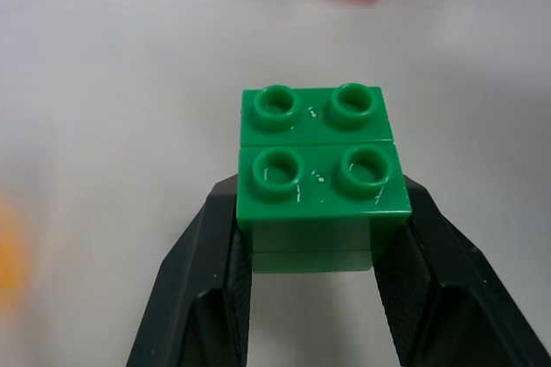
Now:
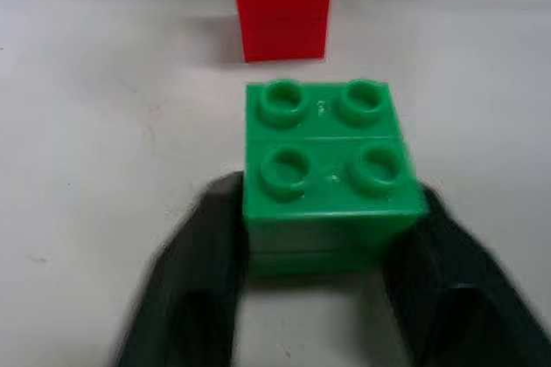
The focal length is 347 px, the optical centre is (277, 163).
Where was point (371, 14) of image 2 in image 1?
[396, 3]
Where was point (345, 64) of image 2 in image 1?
[371, 23]
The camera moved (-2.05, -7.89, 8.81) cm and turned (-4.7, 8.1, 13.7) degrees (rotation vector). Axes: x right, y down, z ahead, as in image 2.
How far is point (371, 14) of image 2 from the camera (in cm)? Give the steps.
Match in image 1: (396, 3)
Lens distortion: small
Without the rotation = (396, 3) rotated by (4.7, -8.1, -13.7) degrees = (303, -46)
Shift in x = 303 - 371 = -68 px
Pixels from centre = 303 - 277 = 26 px
Depth = (focal length × move right - pixels from centre × move ahead) / shift = (347 × (-2.05) - 26 × 8.81) / (-68) = (-711.35 - 229.06) / (-68) = -940.41 / (-68) = 13.8 cm
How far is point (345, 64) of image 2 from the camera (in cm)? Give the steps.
Match in image 1: (371, 23)
Lens distortion: small
Without the rotation = (371, 23) rotated by (4.7, -8.1, -13.7) degrees = (284, -21)
Shift in y = -21 - 64 = -85 px
Pixels from centre = -21 - 163 = -184 px
Depth = (focal length × move down - pixels from centre × move ahead) / shift = (347 × (-7.89) - (-184) × 8.81) / (-85) = (-2737.83 - (-1621.04)) / (-85) = -1116.79 / (-85) = 13.1 cm
